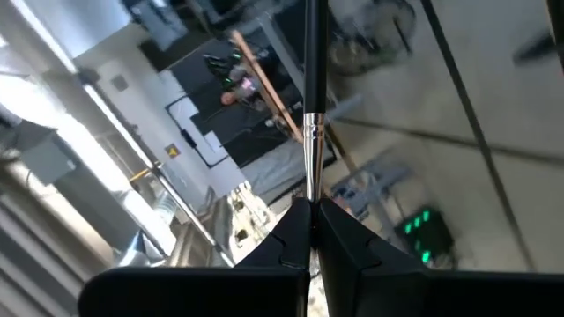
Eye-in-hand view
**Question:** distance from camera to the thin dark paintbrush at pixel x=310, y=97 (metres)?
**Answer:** About 0.098 metres.

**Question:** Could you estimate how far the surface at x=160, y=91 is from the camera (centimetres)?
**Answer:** Around 323.1 centimetres.

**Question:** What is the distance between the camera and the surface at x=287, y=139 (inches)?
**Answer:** About 142.3 inches.

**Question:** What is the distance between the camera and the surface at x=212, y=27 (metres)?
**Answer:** Roughly 2.999 metres.

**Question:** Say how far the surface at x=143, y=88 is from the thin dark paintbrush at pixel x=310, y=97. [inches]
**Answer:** approx 140.9 inches

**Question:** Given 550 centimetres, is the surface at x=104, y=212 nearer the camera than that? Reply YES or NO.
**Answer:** YES

